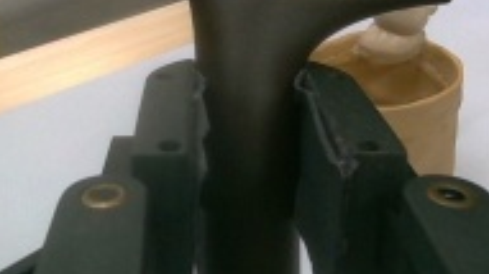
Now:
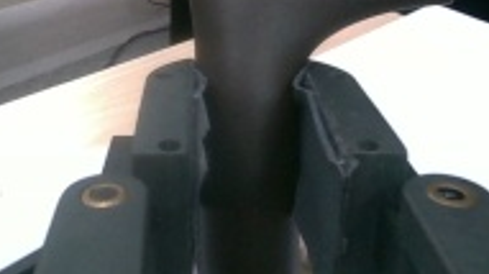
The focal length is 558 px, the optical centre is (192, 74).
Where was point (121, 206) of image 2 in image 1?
on the gripper
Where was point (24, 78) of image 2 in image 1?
hidden
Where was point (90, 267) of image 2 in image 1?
on the gripper
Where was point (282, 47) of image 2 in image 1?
on the gripper
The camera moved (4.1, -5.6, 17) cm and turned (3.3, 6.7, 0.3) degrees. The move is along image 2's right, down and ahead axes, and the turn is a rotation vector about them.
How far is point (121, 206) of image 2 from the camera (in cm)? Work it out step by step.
Same point in image 1: it moves with the camera, so can't triangulate
Estimated depth ≈ 6.6 cm
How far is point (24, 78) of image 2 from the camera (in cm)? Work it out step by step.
Same point in image 1: hidden, so can't triangulate
Estimated depth ≈ 165.6 cm
